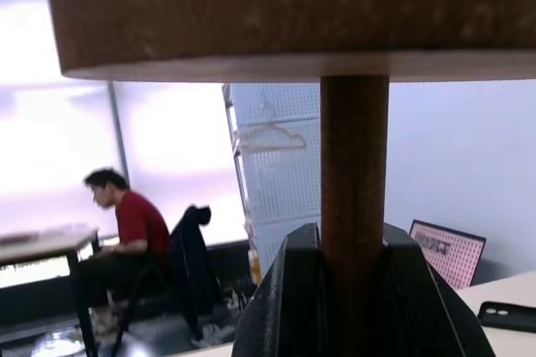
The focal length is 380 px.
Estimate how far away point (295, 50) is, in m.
0.050
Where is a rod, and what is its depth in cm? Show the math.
Location: (353, 257)
Endpoints: (323, 253), (379, 253)
Size in pixels = 379 − 323 = 56 px
Physical size ≈ 1.1 cm
Distance from the camera = focal length × physical size ÷ size in pixels = 380 × 1.1 ÷ 56 = 7.5 cm
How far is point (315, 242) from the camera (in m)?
0.079
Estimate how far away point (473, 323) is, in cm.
6.3
